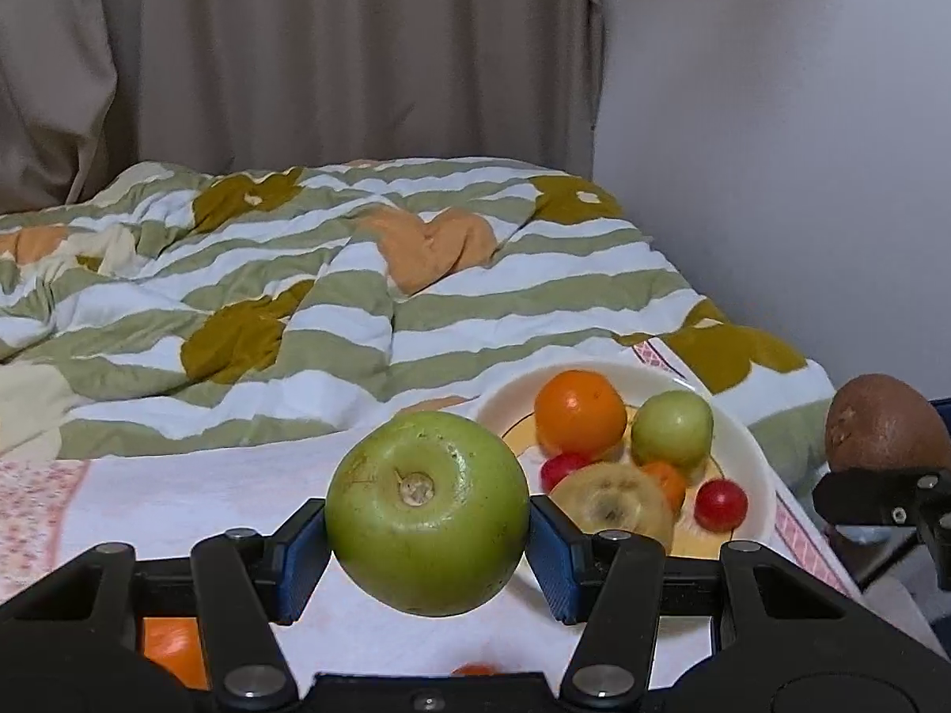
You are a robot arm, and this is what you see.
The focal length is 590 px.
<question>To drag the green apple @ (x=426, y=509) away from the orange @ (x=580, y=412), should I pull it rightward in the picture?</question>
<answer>No</answer>
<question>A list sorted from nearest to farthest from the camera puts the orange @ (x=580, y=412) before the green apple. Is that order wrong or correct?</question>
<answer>Wrong</answer>
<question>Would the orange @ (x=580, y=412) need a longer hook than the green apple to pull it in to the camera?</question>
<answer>Yes</answer>
